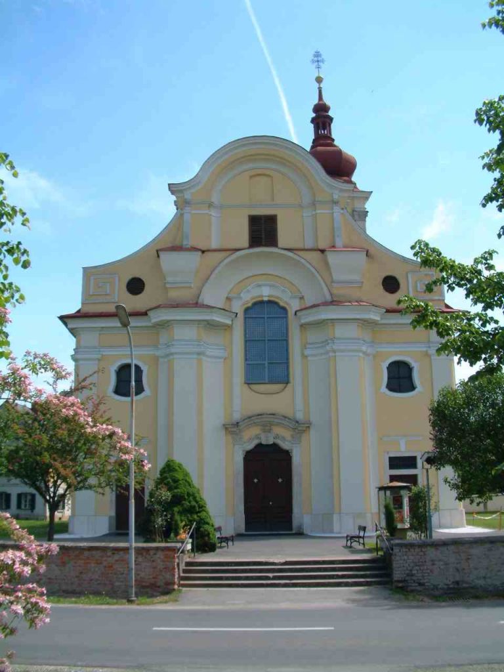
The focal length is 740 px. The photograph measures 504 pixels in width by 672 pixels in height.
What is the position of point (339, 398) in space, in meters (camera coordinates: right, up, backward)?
(3.23, -2.31, -27.30)

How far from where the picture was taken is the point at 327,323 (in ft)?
91.7

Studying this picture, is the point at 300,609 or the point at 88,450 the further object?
the point at 88,450

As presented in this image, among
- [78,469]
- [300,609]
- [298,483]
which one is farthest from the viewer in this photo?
[298,483]

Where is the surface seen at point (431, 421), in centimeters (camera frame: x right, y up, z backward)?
(560, -267, -2311)

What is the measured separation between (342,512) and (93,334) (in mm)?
11685

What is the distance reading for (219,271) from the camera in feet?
93.9

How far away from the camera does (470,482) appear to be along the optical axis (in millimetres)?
21422

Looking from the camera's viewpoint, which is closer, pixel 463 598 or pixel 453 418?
pixel 463 598

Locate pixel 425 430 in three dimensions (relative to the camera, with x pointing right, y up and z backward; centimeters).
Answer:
(661, -359, -2819)

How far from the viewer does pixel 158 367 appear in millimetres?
28578

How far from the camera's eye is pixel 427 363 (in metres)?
28.9

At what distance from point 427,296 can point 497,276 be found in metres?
18.4

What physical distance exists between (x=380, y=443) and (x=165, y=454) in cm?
812

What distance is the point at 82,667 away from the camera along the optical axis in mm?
9883

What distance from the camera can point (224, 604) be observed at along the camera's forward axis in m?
15.8

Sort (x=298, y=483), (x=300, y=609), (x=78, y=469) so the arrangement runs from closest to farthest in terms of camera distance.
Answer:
(x=300, y=609)
(x=78, y=469)
(x=298, y=483)

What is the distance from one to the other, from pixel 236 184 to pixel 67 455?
47.9ft

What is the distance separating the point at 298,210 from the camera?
1174 inches

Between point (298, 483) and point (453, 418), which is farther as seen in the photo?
point (298, 483)

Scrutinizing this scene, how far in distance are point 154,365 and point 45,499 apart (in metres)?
9.57

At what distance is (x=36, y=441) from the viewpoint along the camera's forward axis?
1916 centimetres

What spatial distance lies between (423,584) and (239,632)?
6.10m
